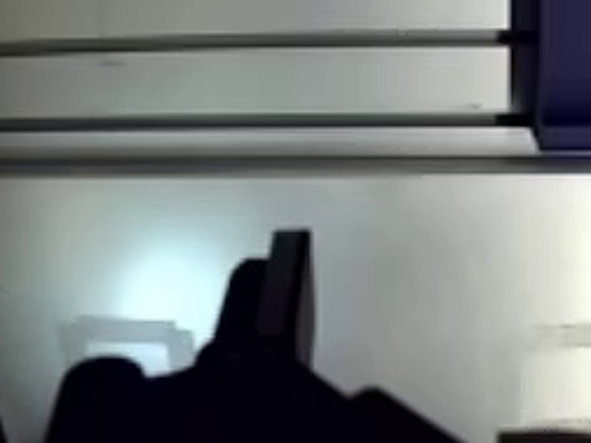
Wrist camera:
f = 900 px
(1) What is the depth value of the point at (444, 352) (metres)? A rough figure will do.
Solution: I'd say 0.58 m.
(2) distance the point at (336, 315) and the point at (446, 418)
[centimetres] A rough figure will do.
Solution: Best guess: 11 cm.
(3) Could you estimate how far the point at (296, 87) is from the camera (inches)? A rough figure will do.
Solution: 21 in.
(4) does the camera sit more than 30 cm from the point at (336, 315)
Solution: yep
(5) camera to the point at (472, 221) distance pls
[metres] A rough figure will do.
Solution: Looks like 0.54 m.
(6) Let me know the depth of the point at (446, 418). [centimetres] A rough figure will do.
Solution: Maybe 61 cm.
